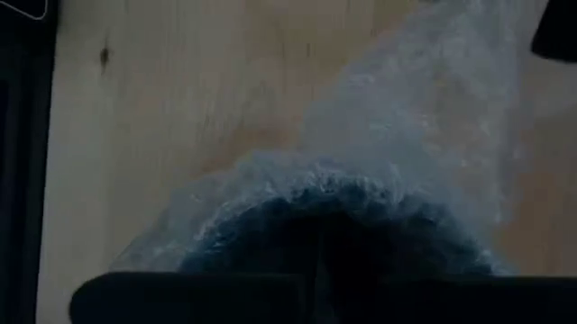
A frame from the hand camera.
The camera sees the point at 71,32 at a depth of 0.14 m.
The camera sees the bubble wrap at pixel 406,127 at a depth of 0.16 m.
The camera sees the point at 41,204 at a depth of 0.15 m.
